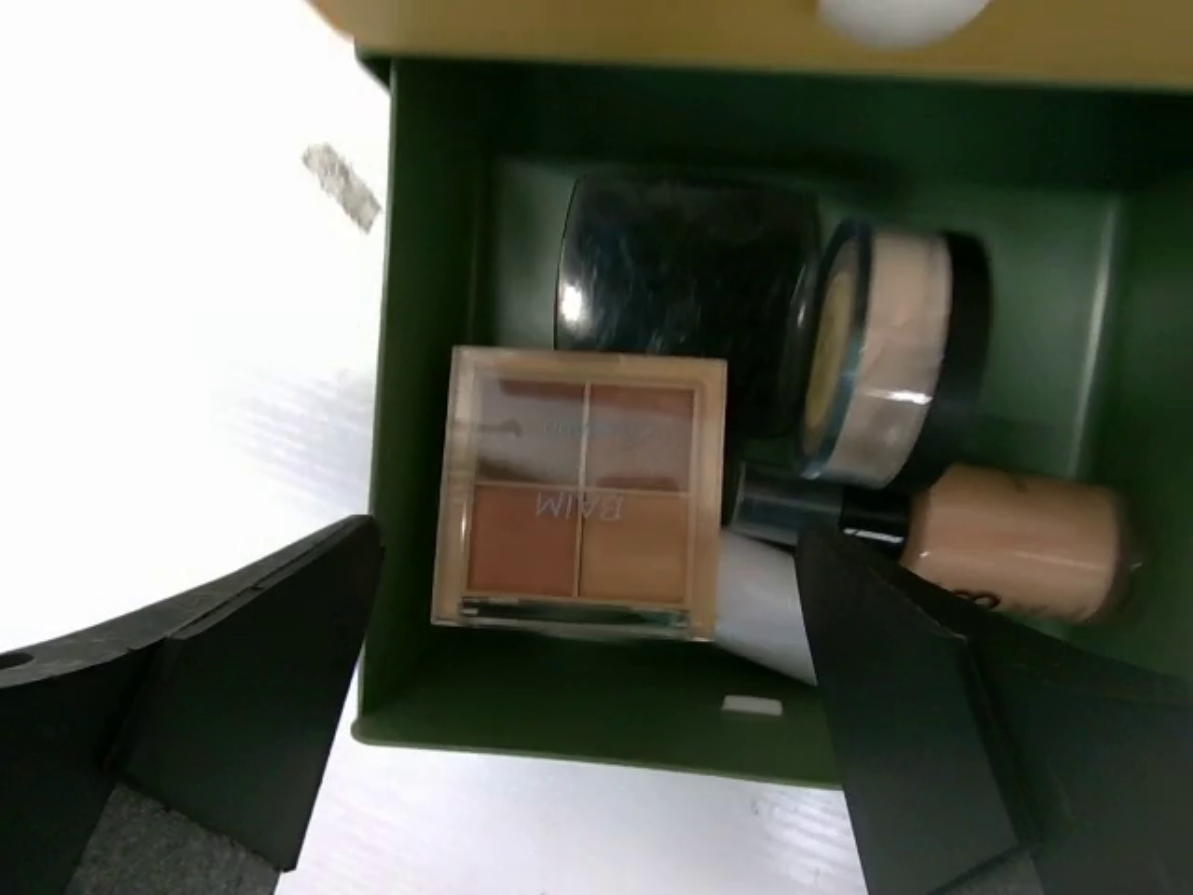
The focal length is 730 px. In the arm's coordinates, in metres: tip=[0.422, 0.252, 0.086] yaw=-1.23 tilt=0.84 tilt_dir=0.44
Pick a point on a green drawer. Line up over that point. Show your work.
Green drawer: at (1070, 181)
Where the gripper would land: (601, 518)
Gap right in the image ≈ 0.122 m
Gap up in the image ≈ 0.088 m
Image right, in the arm's axes = (cos(yaw), sin(yaw)) = (cos(-1.23), sin(-1.23)) = (0.334, -0.942)
Image up, in the arm's axes = (-sin(yaw), cos(yaw)) = (0.942, 0.334)
Move = gap right · image right + gap up · image up = 0.122 · (0.334, -0.942) + 0.088 · (0.942, 0.334) = (0.124, -0.086) m
Goal = tip + move = (0.422, 0.252) + (0.124, -0.086) = (0.546, 0.166) m
Length of the move = √(0.124² + (-0.086)²) = 0.151 m
Lined up already (within 0.02 m)? 0.151 ≥ 0.02, so no
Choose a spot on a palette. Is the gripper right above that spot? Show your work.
Palette: at (582, 457)
Where the gripper would land: (601, 518)
Gap right in the image ≈ -0.004 m
Gap up in the image ≈ 0.014 m
Image right, in the arm's axes = (cos(yaw), sin(yaw)) = (cos(-1.23), sin(-1.23)) = (0.334, -0.942)
Image up, in the arm's axes = (-sin(yaw), cos(yaw)) = (0.942, 0.334)
Move = gap right · image right + gap up · image up = -0.004 · (0.334, -0.942) + 0.014 · (0.942, 0.334) = (0.012, 0.008) m
Goal = tip + move = (0.422, 0.252) + (0.012, 0.008) = (0.434, 0.260) m
Length of the move = √(0.012² + 0.008²) = 0.014 m
Lined up (within 0.02 m)? 0.014 < 0.02, so yes
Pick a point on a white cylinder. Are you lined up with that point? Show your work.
White cylinder: at (759, 614)
Where the gripper would land: (601, 518)
Gap right in the image ≈ 0.039 m
Gap up in the image ≈ -0.025 m
Image right, in the arm's axes = (cos(yaw), sin(yaw)) = (cos(-1.23), sin(-1.23)) = (0.334, -0.942)
Image up, in the arm's axes = (-sin(yaw), cos(yaw)) = (0.942, 0.334)
Move = gap right · image right + gap up · image up = 0.039 · (0.334, -0.942) + (-0.025) · (0.942, 0.334) = (-0.011, -0.045) m
Goal = tip + move = (0.422, 0.252) + (-0.011, -0.045) = (0.411, 0.207) m
Length of the move = √((-0.011)² + (-0.045)²) = 0.046 m
Lined up (within 0.02 m)? 0.046 ≥ 0.02, so no
